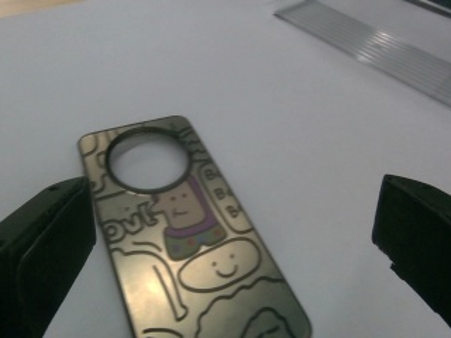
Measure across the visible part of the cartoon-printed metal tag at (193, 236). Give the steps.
Actual size ~ 7.6 cm
Endpoints: (112, 263), (246, 219)
Apparent size = sqrt((246 - 112)**2 + (263 - 219)**2) = 141 px
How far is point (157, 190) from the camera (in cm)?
18.3
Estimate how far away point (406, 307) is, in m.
0.170
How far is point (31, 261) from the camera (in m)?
0.059
